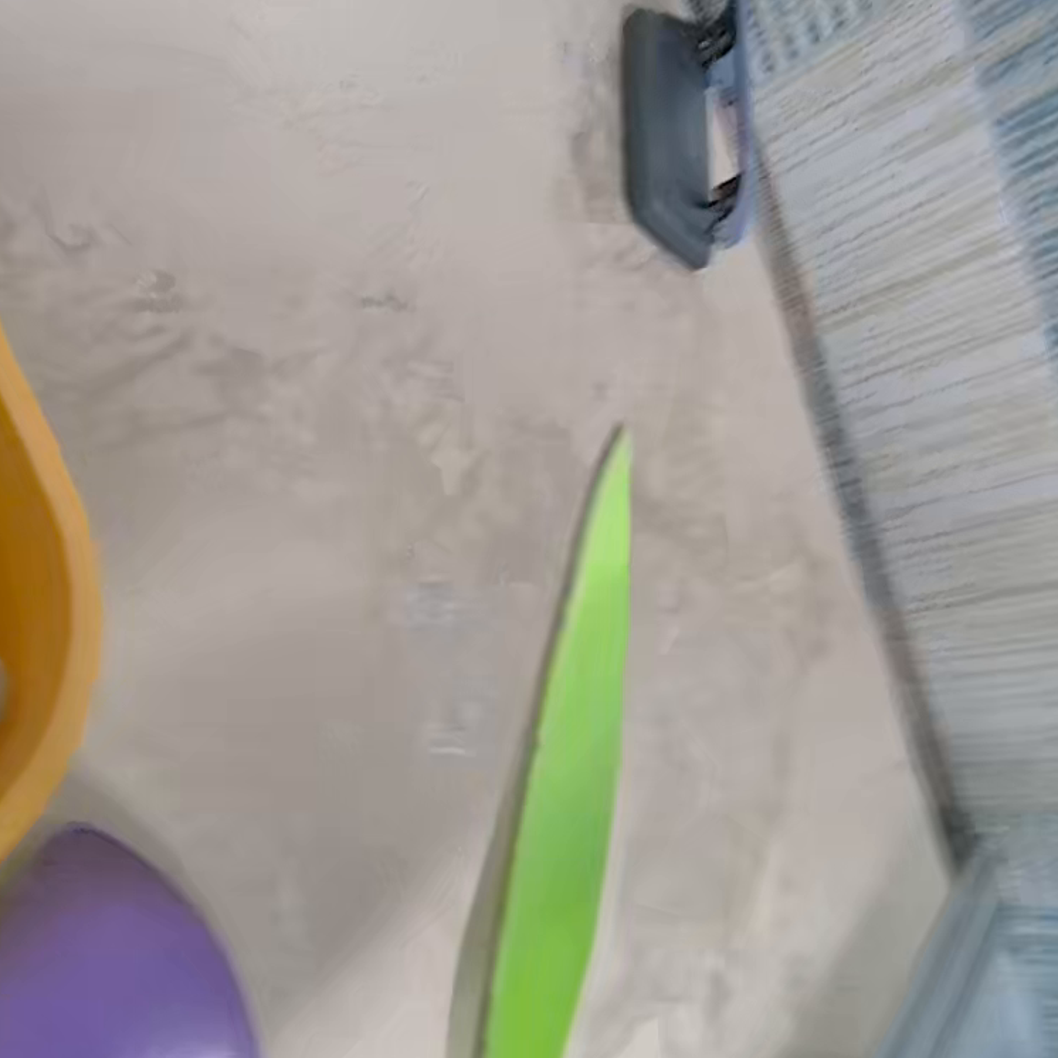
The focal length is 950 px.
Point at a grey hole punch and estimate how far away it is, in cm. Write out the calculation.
Pixel: (682, 58)
Opposite edges: (684, 21), (693, 269)
Size in pixels = √((693 − 684)² + (269 − 21)²) = 248 px
True size ≈ 11.2 cm
Distance from the camera = focal length × true size ÷ size in pixels = 950 × 11.2 ÷ 248 = 42.9 cm
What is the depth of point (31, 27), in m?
0.243
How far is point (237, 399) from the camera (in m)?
0.267
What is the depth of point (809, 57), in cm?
52.0
